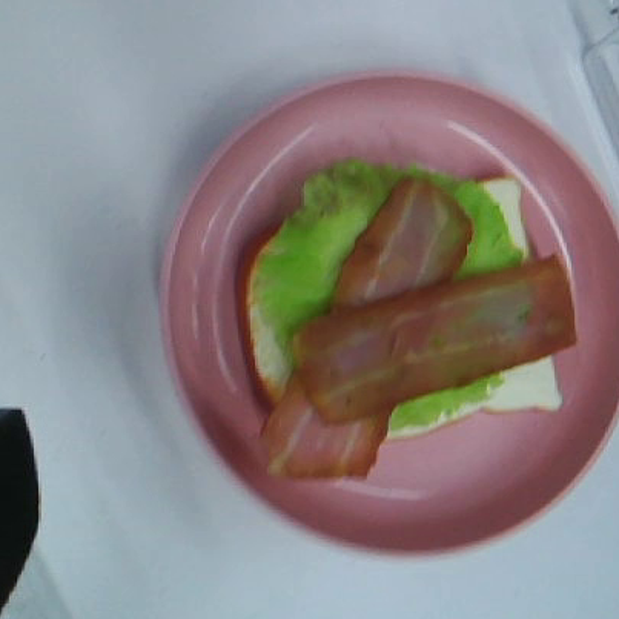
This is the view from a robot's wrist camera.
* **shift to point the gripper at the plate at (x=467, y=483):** Right: 61 millimeters; down: 144 millimeters
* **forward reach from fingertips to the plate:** 182 millimeters
